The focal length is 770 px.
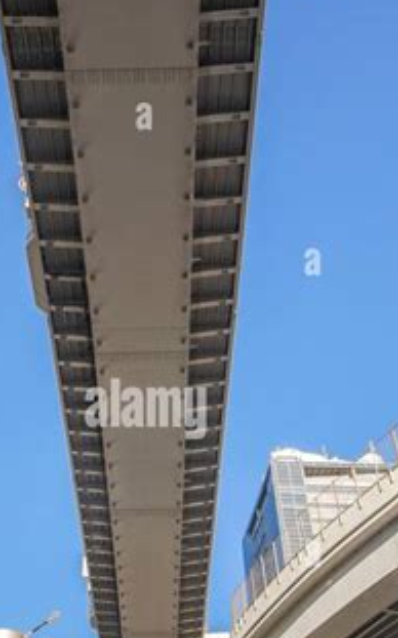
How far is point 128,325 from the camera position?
1693cm

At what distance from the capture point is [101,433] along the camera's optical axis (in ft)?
64.2

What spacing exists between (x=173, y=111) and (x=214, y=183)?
2323mm

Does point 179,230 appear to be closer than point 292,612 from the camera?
Yes

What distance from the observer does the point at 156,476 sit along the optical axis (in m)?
20.5

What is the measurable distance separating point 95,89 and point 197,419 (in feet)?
30.2

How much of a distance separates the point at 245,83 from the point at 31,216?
471cm

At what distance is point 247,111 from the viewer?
46.9 feet

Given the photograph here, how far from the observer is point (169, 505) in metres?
21.6

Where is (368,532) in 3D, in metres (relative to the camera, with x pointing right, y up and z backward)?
(5.19, -6.56, -23.07)

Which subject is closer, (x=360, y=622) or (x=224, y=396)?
(x=224, y=396)

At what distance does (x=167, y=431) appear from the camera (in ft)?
62.7

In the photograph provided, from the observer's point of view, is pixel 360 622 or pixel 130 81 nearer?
pixel 130 81

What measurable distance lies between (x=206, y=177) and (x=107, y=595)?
17.8 metres

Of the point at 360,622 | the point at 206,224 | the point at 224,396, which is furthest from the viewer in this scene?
the point at 360,622

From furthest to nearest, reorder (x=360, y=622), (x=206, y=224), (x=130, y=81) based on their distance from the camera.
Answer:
(x=360, y=622) → (x=206, y=224) → (x=130, y=81)

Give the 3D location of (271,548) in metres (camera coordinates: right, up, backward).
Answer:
(2.74, -8.56, -27.71)

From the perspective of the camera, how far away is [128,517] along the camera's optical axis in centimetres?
2208

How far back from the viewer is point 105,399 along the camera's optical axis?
18.4 meters

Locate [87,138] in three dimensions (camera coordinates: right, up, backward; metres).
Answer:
(-1.93, 2.97, -13.69)

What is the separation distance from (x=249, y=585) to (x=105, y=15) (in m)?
24.6

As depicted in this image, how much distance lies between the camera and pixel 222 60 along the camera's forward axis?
13.8 metres

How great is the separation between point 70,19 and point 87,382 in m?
8.89
